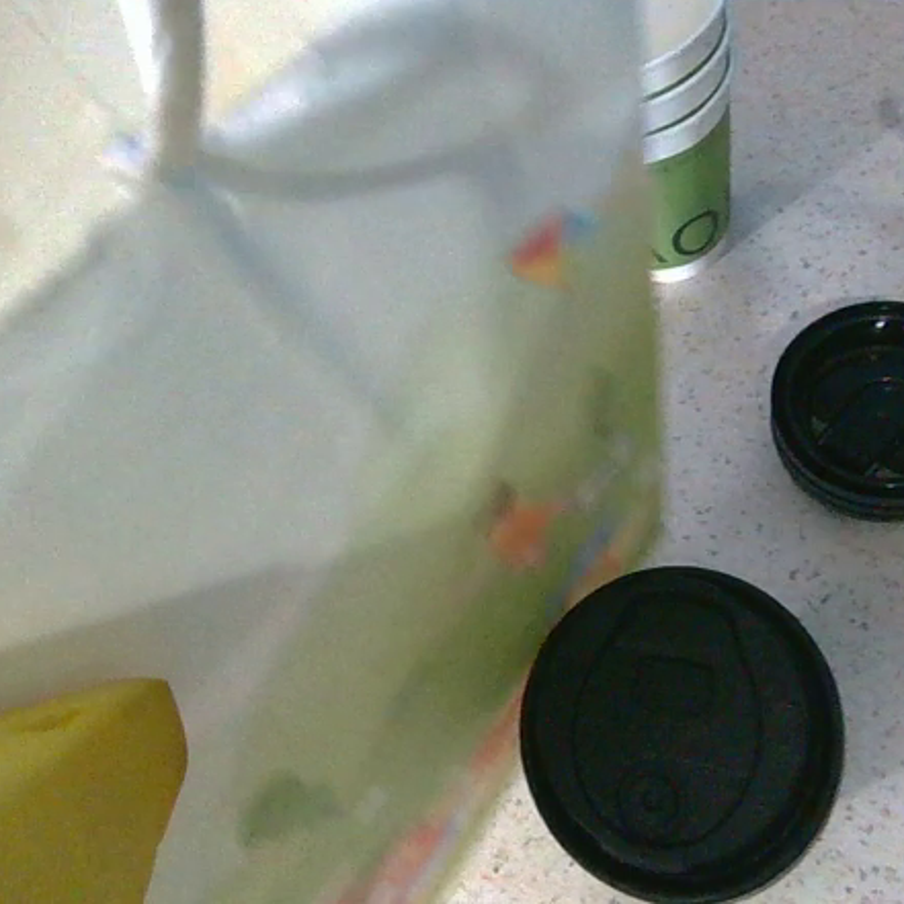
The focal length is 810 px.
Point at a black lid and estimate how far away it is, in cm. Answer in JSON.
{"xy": [683, 741], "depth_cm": 20.3}
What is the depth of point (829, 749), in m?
0.198
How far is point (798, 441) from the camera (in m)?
0.327
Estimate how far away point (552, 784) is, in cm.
20.8
